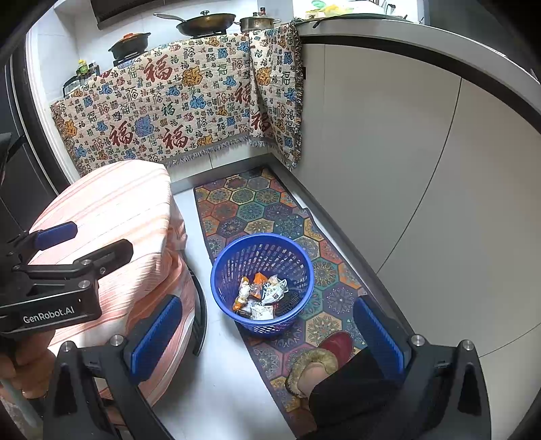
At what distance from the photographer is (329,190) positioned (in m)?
0.705

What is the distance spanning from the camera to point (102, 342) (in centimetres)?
18.7

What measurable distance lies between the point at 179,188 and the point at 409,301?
1125 mm

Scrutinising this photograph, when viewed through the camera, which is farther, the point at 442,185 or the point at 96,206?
the point at 96,206

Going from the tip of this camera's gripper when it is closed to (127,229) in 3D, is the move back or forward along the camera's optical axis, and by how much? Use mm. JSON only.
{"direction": "forward", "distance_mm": 176}

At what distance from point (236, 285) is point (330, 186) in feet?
1.489

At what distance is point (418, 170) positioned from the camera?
1.098ft

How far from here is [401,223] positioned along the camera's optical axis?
0.437m

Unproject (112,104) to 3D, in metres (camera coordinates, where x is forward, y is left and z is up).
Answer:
(0.541, 0.623, 0.527)

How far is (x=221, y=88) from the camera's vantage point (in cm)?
71.8

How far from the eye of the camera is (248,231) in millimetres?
861

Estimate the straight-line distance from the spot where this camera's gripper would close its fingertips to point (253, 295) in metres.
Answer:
0.500

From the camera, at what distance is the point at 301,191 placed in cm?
95.9

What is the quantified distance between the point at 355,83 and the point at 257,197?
0.699 meters

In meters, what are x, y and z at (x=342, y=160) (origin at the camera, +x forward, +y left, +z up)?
(0.570, -0.228, 0.222)

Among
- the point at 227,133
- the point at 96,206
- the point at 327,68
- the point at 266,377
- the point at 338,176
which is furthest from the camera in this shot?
the point at 227,133

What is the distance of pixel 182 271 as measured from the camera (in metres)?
0.409

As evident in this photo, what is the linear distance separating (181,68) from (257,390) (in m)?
1.164

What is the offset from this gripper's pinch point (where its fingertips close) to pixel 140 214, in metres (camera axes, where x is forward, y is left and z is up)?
(0.201, 0.232, 0.074)

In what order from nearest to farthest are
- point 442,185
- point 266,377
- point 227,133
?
point 442,185 < point 266,377 < point 227,133

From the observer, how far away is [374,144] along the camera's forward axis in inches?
16.68

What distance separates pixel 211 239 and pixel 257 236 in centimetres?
36.4

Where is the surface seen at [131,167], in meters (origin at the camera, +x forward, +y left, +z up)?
(0.462, 0.371, 0.185)

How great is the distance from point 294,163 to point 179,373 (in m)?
0.887

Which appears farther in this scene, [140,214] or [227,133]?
[227,133]

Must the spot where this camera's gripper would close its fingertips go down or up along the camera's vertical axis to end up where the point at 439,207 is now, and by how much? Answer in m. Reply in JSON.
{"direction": "up", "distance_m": 0.091}

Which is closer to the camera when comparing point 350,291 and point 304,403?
point 304,403
